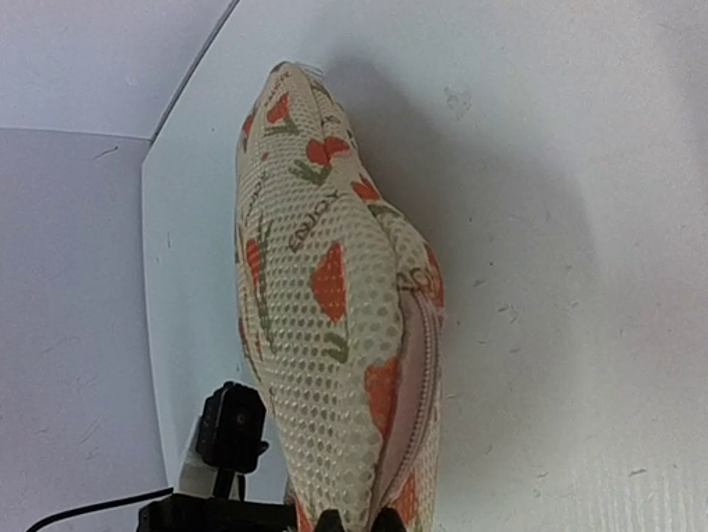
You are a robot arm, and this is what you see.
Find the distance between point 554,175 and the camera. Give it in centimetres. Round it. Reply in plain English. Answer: 18 centimeters.
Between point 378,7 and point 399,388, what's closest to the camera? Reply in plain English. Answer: Point 399,388, I think.
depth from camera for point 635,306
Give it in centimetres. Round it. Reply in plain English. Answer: Somewhere near 15 centimeters.
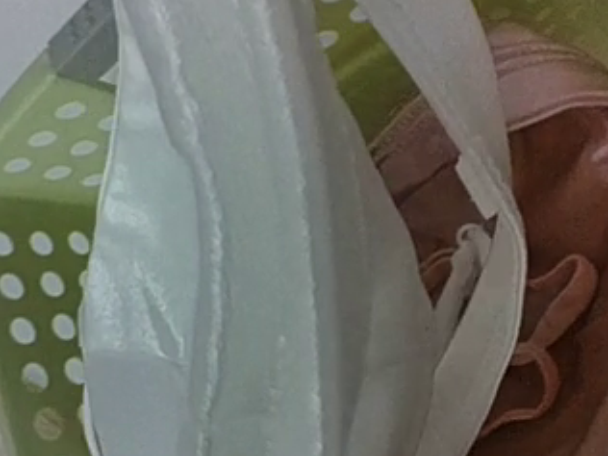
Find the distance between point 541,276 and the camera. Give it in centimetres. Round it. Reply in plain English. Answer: 15 centimeters.
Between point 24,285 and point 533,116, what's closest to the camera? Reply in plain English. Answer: Point 533,116, I think.
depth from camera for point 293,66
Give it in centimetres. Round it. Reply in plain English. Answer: Somewhere near 7 centimeters.
